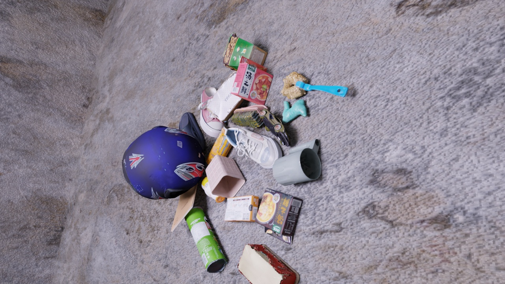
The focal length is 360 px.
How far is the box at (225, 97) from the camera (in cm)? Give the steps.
Edges: (236, 73), (206, 108)
Actual span across the line of sight ≈ 15.6 cm
Span in the image = √((236 - 206)² + (108 - 73)²) = 46 px
Distance from the camera = focal length · actual span / span in the image = 360 · 15.6 / 46 = 122.1 cm
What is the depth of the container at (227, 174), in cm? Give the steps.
Edges: (225, 156), (225, 197)
Actual span across the line of sight ≈ 13.4 cm
Span in the image = 197 - 156 = 41 px
Distance from the camera = focal length · actual span / span in the image = 360 · 13.4 / 41 = 117.7 cm
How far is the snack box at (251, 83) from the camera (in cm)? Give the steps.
Edges: (259, 64), (247, 100)
Actual span across the line of sight ≈ 12.2 cm
Span in the image = √((259 - 247)² + (100 - 64)²) = 38 px
Distance from the camera = focal length · actual span / span in the image = 360 · 12.2 / 38 = 115.6 cm
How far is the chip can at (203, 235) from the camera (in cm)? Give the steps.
Edges: (191, 209), (220, 271)
Actual span across the line of sight ≈ 23.0 cm
Span in the image = √((220 - 191)² + (271 - 209)²) = 68 px
Distance from the camera = focal length · actual span / span in the image = 360 · 23.0 / 68 = 121.8 cm
